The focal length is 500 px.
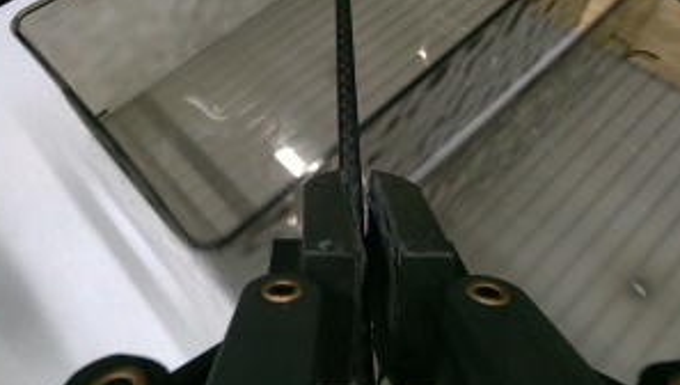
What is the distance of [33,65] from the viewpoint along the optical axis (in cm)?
30.2

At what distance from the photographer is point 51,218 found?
0.816 feet

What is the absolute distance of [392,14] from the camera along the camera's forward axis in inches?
12.07

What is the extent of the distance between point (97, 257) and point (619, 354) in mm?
233

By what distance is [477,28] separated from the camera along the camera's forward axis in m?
0.195

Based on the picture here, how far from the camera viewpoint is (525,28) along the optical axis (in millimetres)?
232

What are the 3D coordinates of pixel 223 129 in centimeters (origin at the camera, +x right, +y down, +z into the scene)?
(-6.4, -3.5, 26.9)

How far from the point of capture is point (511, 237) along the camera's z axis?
23.4cm

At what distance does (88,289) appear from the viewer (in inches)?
9.03

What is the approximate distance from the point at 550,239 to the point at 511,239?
0.017 meters

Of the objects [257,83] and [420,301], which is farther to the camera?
[257,83]

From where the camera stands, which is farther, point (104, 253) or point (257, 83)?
point (257, 83)

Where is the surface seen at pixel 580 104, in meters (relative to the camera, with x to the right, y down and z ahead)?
(0.126, -0.047, 0.269)

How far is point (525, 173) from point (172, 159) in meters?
0.180

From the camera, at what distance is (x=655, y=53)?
0.903 feet

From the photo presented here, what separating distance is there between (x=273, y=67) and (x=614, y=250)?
0.198 m

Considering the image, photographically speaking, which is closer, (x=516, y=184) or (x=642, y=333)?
(x=642, y=333)

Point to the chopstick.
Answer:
[342, 37]
